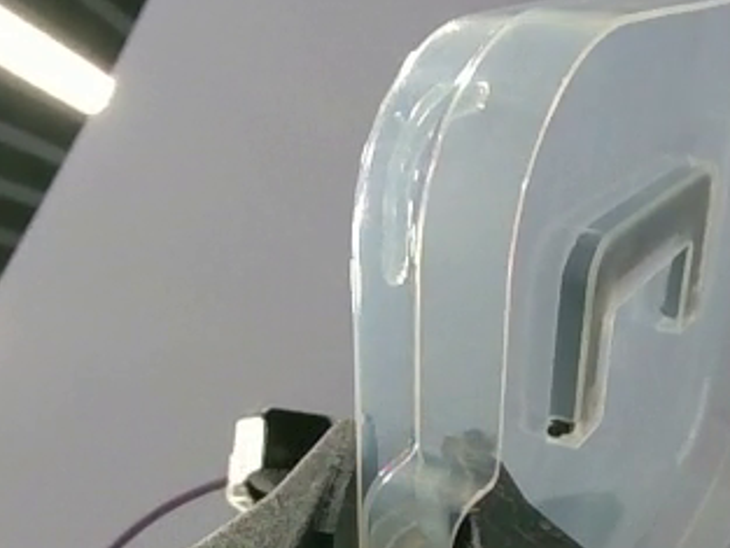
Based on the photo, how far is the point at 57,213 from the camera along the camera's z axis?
811 millimetres

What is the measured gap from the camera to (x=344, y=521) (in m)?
0.11

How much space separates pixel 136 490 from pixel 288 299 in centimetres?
20.9

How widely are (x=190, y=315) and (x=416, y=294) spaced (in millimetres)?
678

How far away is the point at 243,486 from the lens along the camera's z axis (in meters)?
0.43

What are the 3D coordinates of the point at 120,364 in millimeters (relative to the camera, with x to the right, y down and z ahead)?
(-204, 77, 788)

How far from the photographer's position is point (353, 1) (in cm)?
75.4

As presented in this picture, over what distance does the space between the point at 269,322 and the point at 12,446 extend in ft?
0.84

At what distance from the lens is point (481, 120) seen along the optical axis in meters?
0.12

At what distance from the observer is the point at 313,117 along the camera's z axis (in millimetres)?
756

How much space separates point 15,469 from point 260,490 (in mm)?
477

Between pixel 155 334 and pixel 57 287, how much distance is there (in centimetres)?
9.9

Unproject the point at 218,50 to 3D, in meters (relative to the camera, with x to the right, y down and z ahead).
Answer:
(-0.120, -0.184, 0.783)

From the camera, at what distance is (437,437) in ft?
0.38

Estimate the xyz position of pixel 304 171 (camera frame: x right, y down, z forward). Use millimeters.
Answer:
(-48, -82, 755)

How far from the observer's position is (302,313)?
0.75 m

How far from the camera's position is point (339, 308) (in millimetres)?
742
